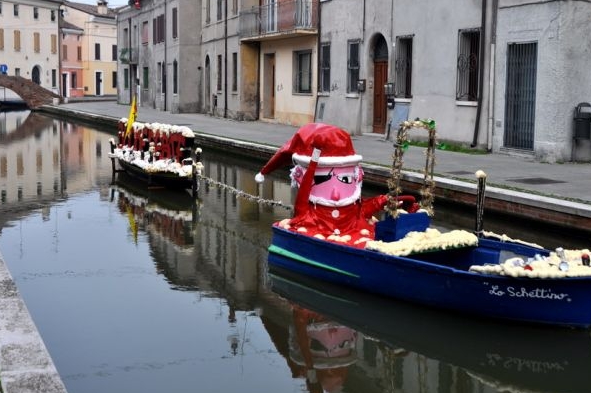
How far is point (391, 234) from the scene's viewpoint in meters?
9.73

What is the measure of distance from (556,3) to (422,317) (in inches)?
451

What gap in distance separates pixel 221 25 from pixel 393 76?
55.2 feet

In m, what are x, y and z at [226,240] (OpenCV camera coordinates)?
(-1.02, 0.65, 12.90)

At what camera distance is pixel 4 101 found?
6205 cm

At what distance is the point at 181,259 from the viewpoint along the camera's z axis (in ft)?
38.3

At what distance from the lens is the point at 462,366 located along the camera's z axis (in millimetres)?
7523

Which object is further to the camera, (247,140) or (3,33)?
(3,33)

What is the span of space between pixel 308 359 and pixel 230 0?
31.7m

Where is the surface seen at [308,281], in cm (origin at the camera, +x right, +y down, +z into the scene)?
(15, 98, 1008)

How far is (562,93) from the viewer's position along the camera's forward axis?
18.2 metres

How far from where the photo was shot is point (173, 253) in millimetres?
12073

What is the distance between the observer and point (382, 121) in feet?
84.7

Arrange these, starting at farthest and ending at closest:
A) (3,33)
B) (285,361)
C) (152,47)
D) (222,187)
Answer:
(3,33)
(152,47)
(222,187)
(285,361)

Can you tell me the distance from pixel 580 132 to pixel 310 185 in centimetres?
1024

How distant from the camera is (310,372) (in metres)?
7.34

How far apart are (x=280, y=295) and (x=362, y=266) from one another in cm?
112

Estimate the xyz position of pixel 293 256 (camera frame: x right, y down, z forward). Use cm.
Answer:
(-2, 70, 1021)

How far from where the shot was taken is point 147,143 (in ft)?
62.4

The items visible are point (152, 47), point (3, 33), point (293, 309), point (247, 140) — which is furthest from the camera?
point (3, 33)

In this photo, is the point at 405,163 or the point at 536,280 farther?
the point at 405,163

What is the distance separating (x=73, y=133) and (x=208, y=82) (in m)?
9.12
